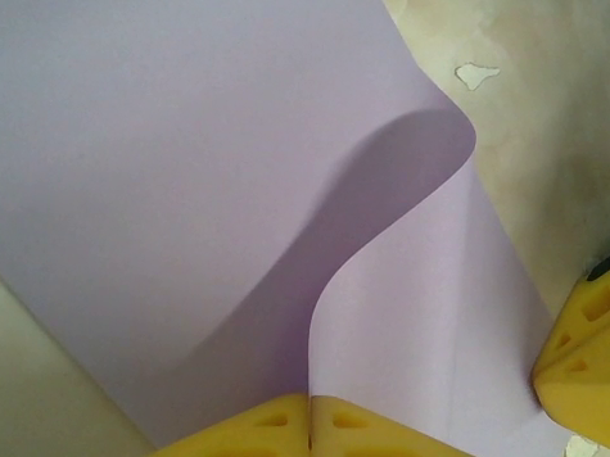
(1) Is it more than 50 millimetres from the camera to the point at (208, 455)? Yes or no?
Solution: yes
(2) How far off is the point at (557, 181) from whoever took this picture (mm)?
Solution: 149 millimetres
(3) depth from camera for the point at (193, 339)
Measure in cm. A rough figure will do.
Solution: 9 centimetres
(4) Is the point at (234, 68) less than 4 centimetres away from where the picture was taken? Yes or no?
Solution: no
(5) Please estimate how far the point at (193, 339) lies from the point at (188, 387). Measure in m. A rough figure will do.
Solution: 0.01 metres
